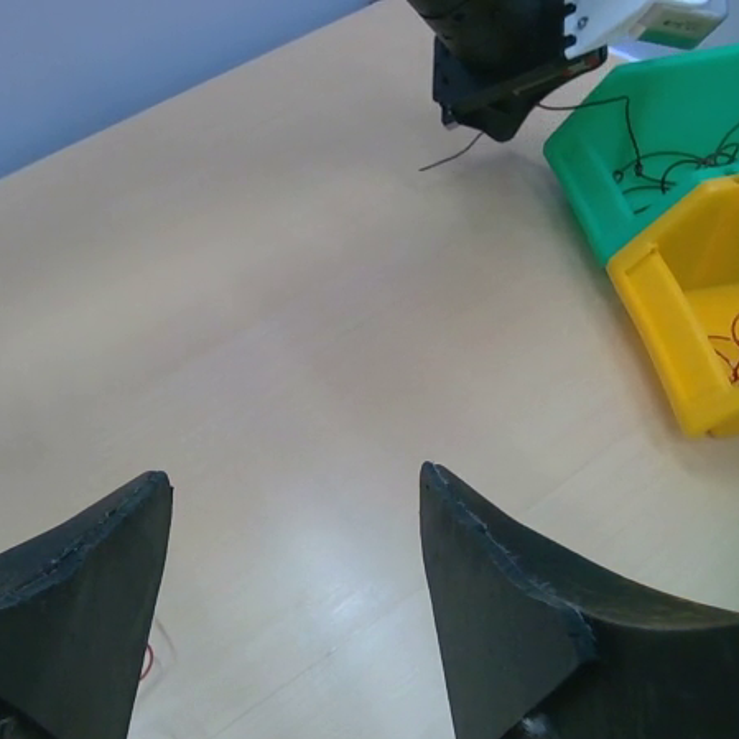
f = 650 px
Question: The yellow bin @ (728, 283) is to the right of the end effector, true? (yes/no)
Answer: Yes.

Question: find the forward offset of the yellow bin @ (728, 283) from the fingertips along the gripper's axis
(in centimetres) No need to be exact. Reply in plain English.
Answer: 22 cm more.

